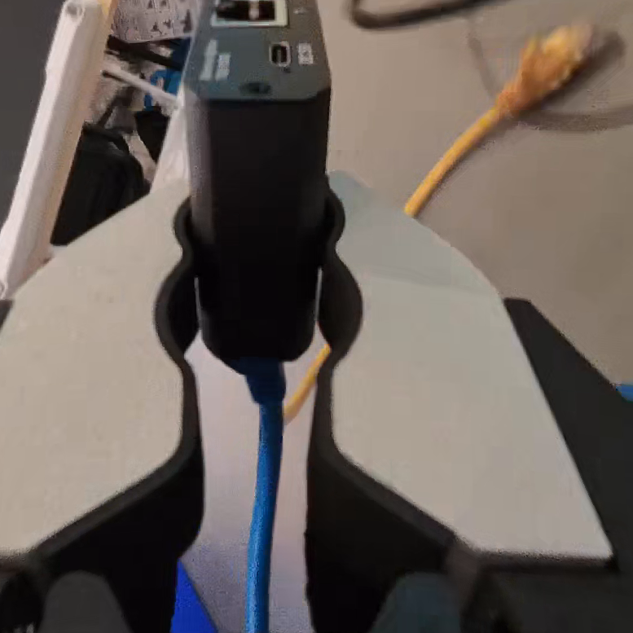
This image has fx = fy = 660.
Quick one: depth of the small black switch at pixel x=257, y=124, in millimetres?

Somewhere near 88 millimetres.

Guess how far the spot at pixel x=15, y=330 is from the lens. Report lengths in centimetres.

The camera is 8.6 centimetres from the spot at pixel x=15, y=330.

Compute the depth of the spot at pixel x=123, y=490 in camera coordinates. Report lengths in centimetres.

Close to 6.9 centimetres.

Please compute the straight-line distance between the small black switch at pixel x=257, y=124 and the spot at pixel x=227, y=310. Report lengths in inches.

Estimated: 1.3 inches.

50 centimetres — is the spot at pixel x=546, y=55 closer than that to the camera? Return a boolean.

True

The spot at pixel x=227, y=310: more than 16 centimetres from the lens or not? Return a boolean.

False

